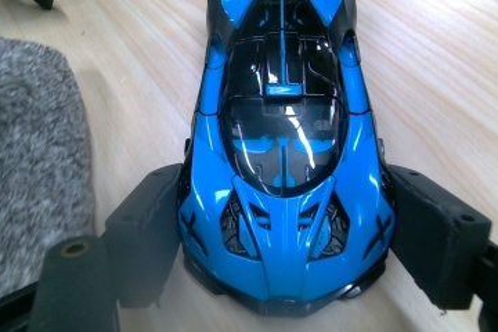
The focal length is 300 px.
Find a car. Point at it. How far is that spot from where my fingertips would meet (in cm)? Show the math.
Where the fingertips would meet: pixel (277, 183), depth: about 11.2 cm
Car: pixel (285, 216), depth: about 7.5 cm
Forward = object depth - fingertip depth = 7.5 - 11.2 = -3.7 cm
Right of the fingertips: about -0.1 cm
Down from the fingertips: about 0.6 cm
Total distance = sqrt(forward^2 + right^2 + down^2) = sqrt((-3.7)^2 + (-0.1)^2 + 0.6^2) = 3.7 cm
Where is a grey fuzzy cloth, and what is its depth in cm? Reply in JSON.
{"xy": [26, 198], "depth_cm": 10.0}
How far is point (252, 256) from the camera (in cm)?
7.4
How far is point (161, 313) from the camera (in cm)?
9.8
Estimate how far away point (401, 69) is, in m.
0.14
